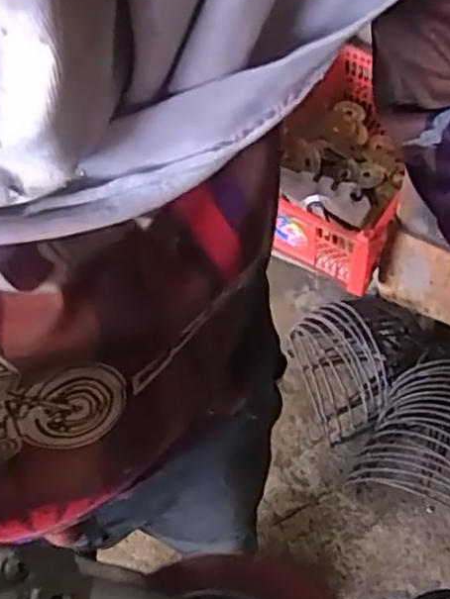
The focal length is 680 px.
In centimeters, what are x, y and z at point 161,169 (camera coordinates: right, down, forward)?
(-1.5, -3.2, 18.4)

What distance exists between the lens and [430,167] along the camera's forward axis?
12.57 inches

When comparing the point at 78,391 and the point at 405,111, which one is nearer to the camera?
the point at 78,391

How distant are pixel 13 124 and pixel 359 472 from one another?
3.720ft

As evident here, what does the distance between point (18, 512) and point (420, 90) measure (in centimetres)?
24.9

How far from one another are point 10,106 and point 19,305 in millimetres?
85

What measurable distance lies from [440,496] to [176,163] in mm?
1023

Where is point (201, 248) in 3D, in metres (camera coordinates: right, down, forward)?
(-0.008, -0.018, 0.256)

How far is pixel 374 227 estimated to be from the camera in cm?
117.6

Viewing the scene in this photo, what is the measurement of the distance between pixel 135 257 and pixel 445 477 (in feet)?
3.105

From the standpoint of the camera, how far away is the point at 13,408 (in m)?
0.240

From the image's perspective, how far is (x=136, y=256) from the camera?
23.7cm

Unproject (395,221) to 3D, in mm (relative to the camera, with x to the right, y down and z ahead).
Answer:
(297, -132, 1171)

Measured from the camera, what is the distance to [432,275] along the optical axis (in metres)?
1.184

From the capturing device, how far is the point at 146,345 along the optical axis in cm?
24.5

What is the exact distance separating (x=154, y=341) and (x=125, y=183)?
0.248 ft

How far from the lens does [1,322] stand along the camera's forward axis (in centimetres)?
21.6

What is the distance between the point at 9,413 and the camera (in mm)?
241

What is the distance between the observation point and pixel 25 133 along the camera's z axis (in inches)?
5.64
